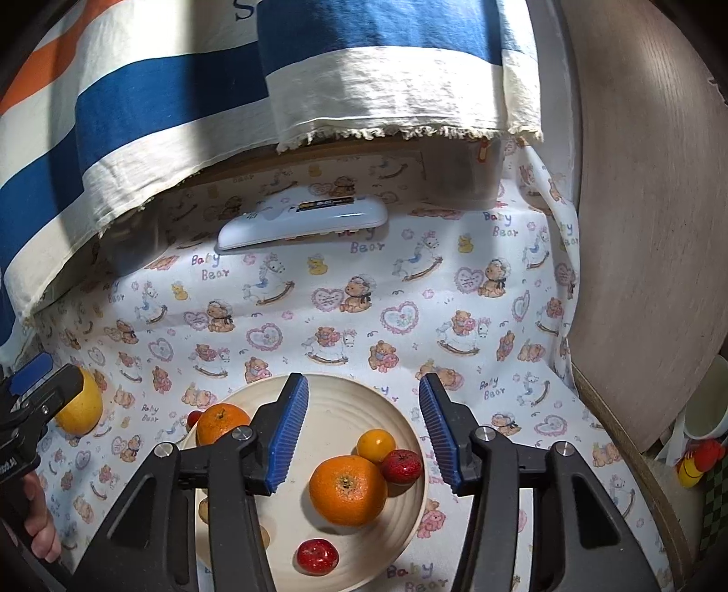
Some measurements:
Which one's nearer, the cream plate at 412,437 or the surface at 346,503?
the surface at 346,503
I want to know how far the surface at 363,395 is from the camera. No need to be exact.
about 23 cm
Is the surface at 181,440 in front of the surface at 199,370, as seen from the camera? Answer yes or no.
yes
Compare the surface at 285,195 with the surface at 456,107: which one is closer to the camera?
the surface at 456,107
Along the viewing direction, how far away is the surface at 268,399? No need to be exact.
about 24 cm
